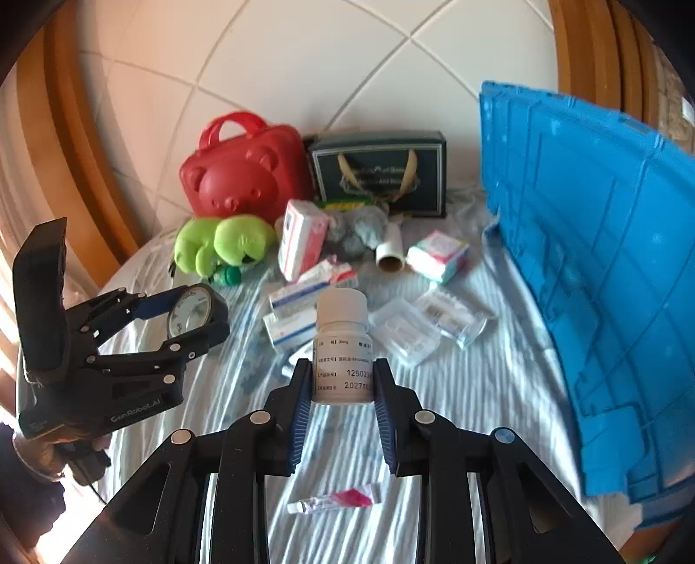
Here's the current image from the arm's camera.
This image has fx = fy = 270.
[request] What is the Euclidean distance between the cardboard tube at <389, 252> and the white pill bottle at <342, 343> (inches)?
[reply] 13.0
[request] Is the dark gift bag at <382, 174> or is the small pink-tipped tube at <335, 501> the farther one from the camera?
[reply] dark gift bag
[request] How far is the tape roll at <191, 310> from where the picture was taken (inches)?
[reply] 7.6
